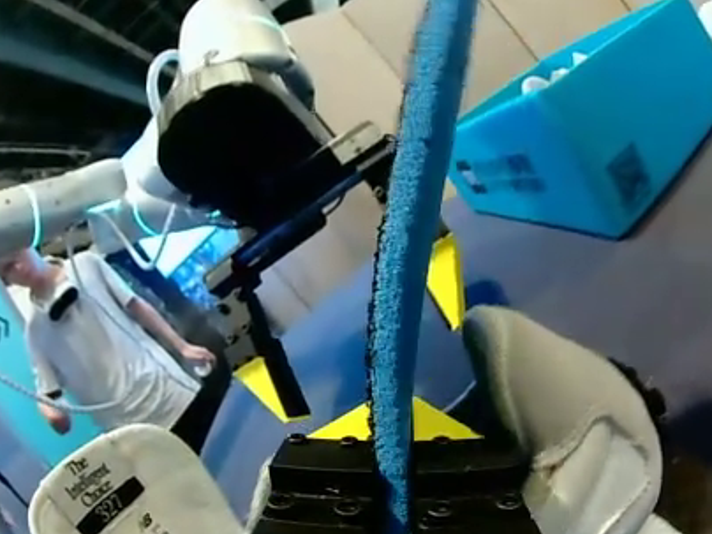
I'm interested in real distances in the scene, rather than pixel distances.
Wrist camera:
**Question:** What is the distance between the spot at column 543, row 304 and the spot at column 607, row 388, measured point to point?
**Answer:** around 8.4 inches

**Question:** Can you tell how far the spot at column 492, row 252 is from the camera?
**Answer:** around 16.6 inches

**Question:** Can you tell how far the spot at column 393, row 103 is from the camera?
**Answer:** around 77.8 inches

